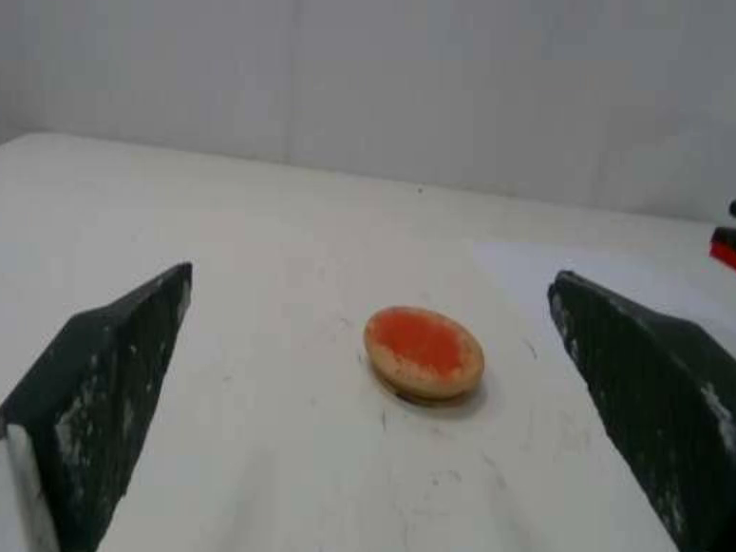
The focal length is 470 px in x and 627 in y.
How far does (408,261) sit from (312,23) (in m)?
0.24

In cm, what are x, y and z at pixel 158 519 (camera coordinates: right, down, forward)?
(-7.1, 6.2, 15.2)

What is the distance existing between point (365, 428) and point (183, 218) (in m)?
0.23

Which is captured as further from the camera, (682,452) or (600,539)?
(600,539)

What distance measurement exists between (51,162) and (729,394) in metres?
0.49

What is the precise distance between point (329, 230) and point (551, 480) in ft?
0.77

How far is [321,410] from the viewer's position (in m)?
0.21

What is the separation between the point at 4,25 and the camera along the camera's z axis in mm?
457

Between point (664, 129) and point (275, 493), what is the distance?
592mm

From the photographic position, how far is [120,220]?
1.092 ft

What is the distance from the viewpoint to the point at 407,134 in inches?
21.05

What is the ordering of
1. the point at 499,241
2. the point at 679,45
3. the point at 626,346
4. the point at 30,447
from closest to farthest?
1. the point at 30,447
2. the point at 626,346
3. the point at 499,241
4. the point at 679,45

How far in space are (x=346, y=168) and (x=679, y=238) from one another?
38.6 centimetres

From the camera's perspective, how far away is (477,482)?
0.636 feet

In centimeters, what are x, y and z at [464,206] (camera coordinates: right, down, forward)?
(10.3, -5.6, 51.0)

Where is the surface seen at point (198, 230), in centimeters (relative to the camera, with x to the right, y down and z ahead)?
(-12.8, -2.6, 34.1)

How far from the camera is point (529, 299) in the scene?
34.7cm

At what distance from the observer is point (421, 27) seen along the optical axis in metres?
0.50

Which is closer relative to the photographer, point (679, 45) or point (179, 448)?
point (179, 448)

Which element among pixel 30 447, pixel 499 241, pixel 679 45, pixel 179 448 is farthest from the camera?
pixel 679 45

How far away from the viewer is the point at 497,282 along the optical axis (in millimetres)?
363

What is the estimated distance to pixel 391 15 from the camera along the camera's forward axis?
0.50 metres
